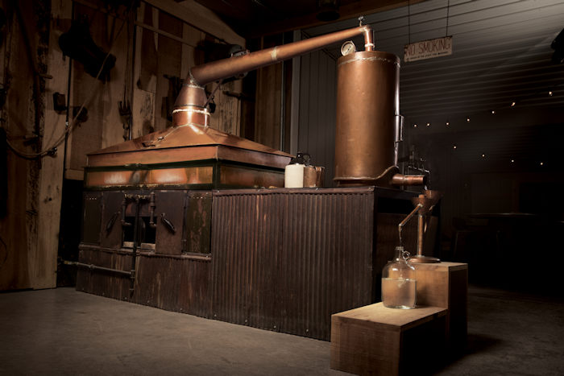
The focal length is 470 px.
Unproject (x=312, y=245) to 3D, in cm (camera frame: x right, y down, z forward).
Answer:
(20, 38, 306)

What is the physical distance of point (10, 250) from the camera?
4332 millimetres

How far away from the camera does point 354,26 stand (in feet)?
22.5

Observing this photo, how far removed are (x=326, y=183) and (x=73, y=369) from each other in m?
5.98

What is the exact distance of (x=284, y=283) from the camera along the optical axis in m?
3.15

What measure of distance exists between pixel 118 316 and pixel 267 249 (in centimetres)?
123

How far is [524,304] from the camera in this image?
4.61m

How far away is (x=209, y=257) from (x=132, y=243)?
0.96m

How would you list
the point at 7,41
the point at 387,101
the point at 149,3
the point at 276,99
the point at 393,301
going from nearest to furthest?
1. the point at 393,301
2. the point at 387,101
3. the point at 7,41
4. the point at 149,3
5. the point at 276,99

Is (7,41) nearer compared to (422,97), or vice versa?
(7,41)

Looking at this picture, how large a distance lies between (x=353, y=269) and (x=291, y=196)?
661 mm

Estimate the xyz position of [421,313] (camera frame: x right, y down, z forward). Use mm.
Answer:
(743, 668, 2479)

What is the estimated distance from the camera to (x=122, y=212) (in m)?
4.14

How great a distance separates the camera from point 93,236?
4445 millimetres

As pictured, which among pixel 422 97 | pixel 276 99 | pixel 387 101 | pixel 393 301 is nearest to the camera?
pixel 393 301

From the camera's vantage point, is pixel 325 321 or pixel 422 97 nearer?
pixel 325 321

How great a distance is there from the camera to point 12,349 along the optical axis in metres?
2.57

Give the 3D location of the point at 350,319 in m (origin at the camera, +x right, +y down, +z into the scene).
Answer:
(0.34, 0.66, 2.33)

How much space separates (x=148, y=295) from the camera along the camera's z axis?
3.91m

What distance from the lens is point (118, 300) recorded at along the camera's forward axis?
410 cm

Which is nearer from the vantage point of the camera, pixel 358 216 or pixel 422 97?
pixel 358 216

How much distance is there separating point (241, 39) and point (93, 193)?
3596 millimetres

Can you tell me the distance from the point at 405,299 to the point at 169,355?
52.6 inches
